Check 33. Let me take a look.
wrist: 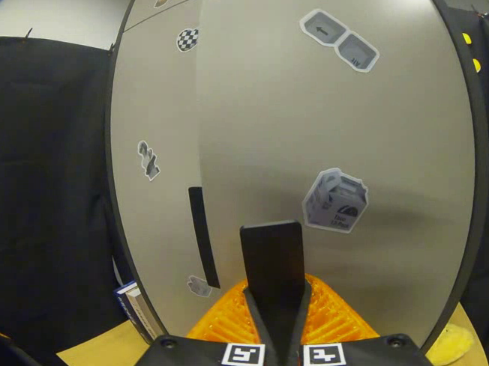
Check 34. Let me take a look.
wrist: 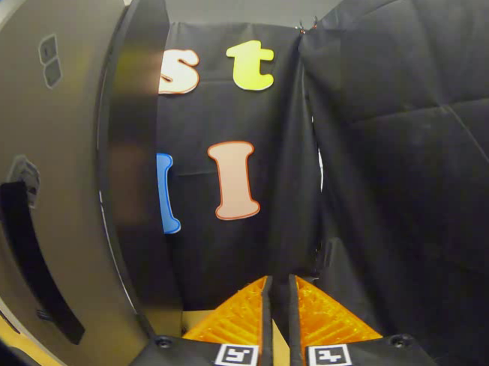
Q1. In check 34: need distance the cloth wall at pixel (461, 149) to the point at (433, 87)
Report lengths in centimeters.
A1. Around 16.3 cm.

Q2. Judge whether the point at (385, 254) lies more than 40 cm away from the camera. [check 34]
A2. Yes.

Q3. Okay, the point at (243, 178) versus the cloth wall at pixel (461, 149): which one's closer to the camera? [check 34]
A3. The nearer one is the cloth wall at pixel (461, 149).

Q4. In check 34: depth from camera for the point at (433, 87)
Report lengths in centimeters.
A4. 34.4 cm.

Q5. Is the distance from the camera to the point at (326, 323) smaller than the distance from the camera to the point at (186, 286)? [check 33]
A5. Yes.

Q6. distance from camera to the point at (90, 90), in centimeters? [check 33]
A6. Its depth is about 96.9 cm.

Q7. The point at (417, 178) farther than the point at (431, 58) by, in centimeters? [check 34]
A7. Looks like 11.6 cm.

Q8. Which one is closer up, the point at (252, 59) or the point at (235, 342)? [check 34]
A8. The point at (235, 342), I think.

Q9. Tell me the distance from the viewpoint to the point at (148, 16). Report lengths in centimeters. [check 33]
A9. Looks like 33.5 cm.

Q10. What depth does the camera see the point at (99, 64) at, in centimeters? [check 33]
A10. It's about 97.5 cm away.

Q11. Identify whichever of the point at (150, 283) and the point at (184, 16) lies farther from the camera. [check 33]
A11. The point at (150, 283) sits farther back.

